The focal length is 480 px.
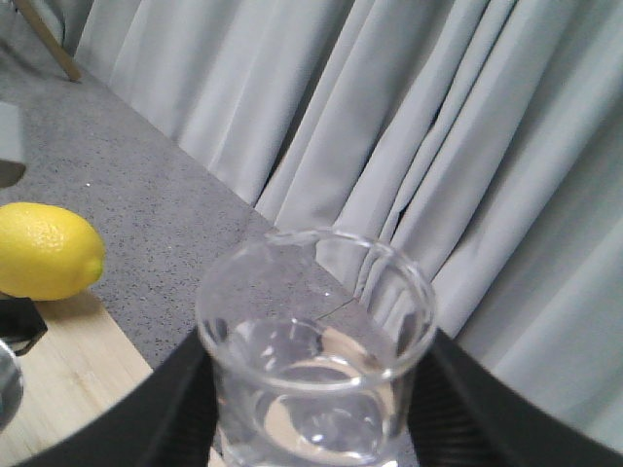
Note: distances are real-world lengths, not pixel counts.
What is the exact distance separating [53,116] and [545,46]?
23.96 inches

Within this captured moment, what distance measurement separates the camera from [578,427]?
0.507 m

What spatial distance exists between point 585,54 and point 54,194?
55.9 cm

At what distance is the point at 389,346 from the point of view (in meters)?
0.115

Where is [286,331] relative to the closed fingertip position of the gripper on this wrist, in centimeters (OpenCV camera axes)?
(-0.8, -0.4, 0.4)

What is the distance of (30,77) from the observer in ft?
2.381

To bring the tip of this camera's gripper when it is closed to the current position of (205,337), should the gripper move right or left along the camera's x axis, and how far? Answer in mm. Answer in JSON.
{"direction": "left", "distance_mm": 23}

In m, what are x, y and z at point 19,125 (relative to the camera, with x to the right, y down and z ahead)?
(-0.101, -0.034, 0.165)

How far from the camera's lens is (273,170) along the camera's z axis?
702mm

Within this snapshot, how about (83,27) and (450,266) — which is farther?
(83,27)

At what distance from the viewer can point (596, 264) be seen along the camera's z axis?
46.4 centimetres

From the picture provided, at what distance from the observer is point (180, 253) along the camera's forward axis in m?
0.508

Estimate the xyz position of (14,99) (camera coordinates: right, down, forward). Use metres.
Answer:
(-0.397, -0.163, 0.635)

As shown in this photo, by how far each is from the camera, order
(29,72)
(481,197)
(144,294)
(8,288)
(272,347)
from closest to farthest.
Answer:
(272,347) < (8,288) < (144,294) < (481,197) < (29,72)

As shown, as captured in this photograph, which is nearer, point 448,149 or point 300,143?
point 448,149

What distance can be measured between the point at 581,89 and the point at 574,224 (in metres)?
0.137

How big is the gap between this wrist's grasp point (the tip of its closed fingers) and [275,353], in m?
0.012

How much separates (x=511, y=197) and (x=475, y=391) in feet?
1.545

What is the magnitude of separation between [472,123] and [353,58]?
0.165m

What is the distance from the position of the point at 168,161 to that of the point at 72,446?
665 mm

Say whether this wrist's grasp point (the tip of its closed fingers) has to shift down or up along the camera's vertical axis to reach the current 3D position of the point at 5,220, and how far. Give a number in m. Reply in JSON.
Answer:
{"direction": "up", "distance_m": 0.034}

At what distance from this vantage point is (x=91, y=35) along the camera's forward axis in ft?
2.800

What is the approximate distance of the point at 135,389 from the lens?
84mm

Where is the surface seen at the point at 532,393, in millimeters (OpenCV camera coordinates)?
(233, 182, 515)

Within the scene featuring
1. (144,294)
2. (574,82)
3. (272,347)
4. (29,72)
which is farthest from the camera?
(29,72)

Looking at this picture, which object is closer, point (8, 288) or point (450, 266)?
point (8, 288)

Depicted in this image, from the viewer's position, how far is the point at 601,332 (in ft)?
1.566
